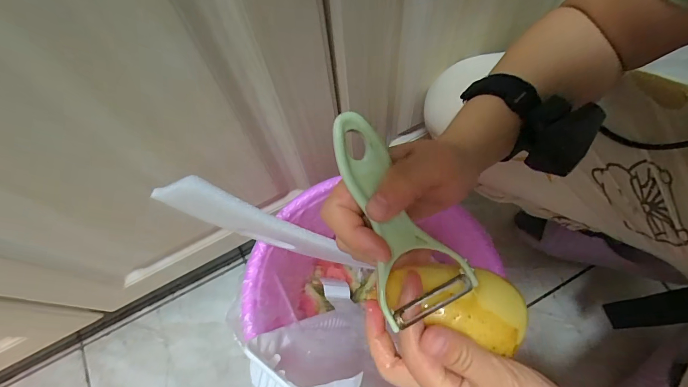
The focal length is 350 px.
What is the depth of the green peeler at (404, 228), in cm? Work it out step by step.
Edge pixels: (338, 116), (440, 308)
Physical size ≈ 12.5 cm
Size in the image = √((440 - 338)² + (308 - 116)²) = 217 px
Distance from the camera = focal length · physical size / size in the image = 350 · 12.5 / 217 = 20.2 cm
